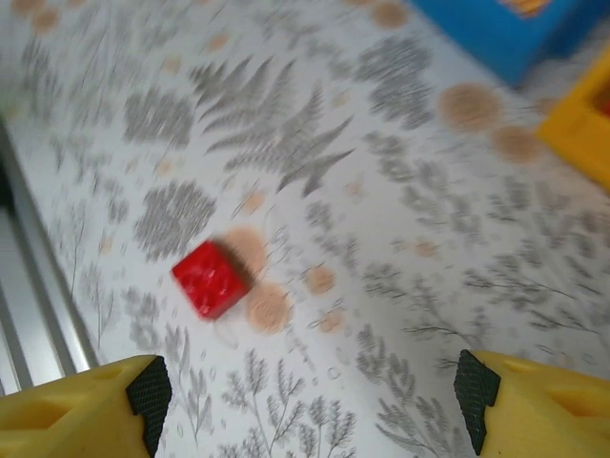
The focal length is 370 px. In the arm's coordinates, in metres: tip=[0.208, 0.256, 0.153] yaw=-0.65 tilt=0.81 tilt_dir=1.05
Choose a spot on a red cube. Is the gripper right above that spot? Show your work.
Red cube: at (206, 274)
Spot straight below the gripper: (340, 370)
Error right in the picture ≈ -0.080 m
Error up in the picture ≈ 0.057 m
Picture right, in the arm's axes = (cos(yaw), sin(yaw)) = (cos(-0.65), sin(-0.65)) = (0.796, -0.605)
Picture up, in the arm's axes = (-sin(yaw), cos(yaw)) = (0.605, 0.796)
Move = error right × picture right + error up × picture up = -0.080 × (0.796, -0.605) + 0.057 × (0.605, 0.796) = (-0.029, 0.094) m
Goal = tip + move = (0.208, 0.256) + (-0.029, 0.094) = (0.179, 0.350) m
Length of the move = √((-0.029)² + 0.094²) = 0.098 m
Lined up (within 0.02 m)? 0.098 ≥ 0.02, so no
